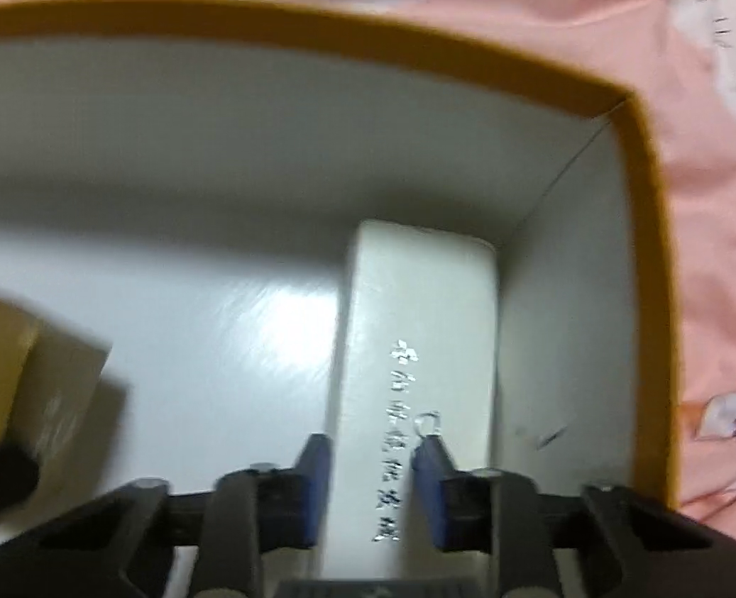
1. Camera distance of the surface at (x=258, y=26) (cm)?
Roughly 12.1 cm.
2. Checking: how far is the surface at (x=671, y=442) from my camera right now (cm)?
Estimated at 9.8 cm.
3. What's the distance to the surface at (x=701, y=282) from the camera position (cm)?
Depth: 21.4 cm.
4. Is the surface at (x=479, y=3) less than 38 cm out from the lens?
Yes
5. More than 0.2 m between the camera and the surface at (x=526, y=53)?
No
